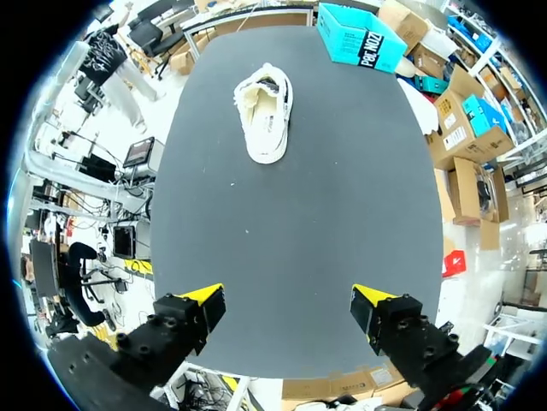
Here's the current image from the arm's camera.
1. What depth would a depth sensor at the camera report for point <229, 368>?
That's 28.3 centimeters.
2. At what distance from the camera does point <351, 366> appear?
About 27.7 centimeters from the camera.
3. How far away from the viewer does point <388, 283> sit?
Around 30.3 centimeters.
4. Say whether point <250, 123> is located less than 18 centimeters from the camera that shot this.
no
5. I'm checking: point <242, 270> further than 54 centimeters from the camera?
no
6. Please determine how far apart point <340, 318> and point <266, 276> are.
About 16.7 centimeters, straight-line.
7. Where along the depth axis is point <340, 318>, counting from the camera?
Around 29.7 centimeters.
